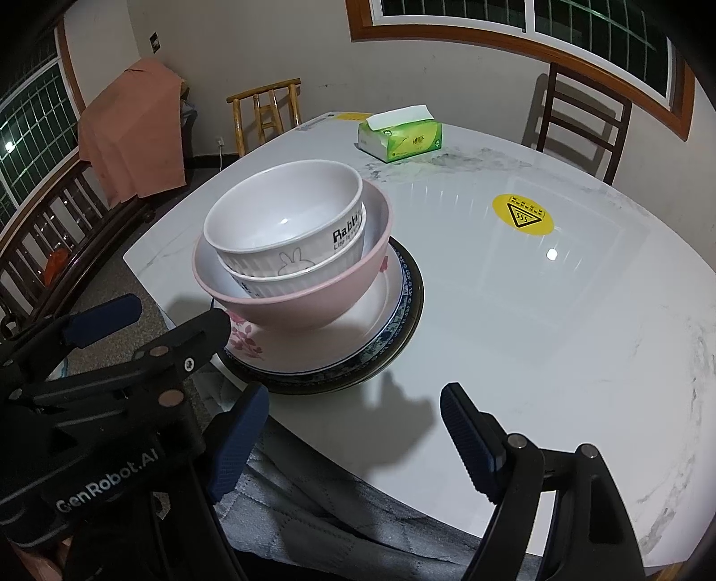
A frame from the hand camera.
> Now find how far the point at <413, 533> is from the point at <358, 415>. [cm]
Around 11.2 cm
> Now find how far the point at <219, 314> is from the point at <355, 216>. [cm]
Around 9.8 cm
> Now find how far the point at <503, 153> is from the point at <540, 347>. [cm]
Around 44.5 cm
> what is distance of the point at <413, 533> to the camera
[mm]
Around 159 mm
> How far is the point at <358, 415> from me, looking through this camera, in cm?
Around 20.2 cm
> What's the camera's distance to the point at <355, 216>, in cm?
Around 16.1 cm
